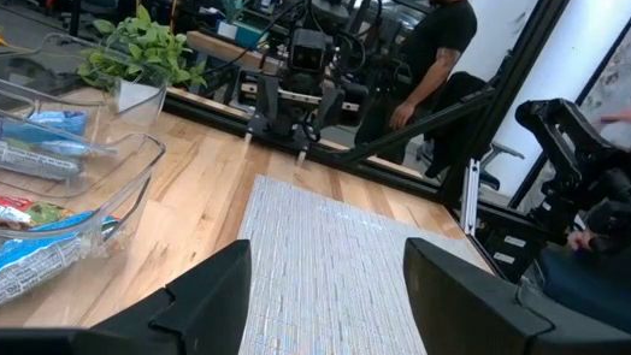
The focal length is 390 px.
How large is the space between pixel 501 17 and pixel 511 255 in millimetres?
3535

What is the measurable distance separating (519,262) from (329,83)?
0.62 metres

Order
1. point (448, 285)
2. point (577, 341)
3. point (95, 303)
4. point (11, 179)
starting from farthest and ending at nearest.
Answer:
1. point (11, 179)
2. point (95, 303)
3. point (448, 285)
4. point (577, 341)

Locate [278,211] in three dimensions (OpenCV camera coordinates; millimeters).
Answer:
(-50, 45, 516)

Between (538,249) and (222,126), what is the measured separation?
0.71 m

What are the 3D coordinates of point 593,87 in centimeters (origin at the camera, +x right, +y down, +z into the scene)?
(182.6, -59.4, 266.5)

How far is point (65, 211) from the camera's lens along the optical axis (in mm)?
327

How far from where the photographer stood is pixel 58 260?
25.6cm

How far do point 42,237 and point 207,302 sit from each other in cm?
22.6

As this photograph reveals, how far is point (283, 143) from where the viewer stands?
0.73m

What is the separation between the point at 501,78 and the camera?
72.0 centimetres

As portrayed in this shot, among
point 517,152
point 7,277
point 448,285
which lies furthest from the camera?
point 517,152

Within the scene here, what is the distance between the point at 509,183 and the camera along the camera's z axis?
309.6 cm

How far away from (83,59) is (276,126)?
1.088 feet

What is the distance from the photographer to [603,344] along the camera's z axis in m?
0.05

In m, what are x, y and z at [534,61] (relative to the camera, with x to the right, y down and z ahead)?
(0.380, -0.201, 0.701)

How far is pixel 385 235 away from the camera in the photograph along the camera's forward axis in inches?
22.44

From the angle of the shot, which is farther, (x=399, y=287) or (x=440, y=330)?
(x=399, y=287)

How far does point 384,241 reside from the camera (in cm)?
55.1

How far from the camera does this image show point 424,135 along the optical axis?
30.21 inches

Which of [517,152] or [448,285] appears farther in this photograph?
[517,152]

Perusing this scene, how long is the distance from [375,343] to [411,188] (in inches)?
18.79

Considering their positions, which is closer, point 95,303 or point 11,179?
point 95,303
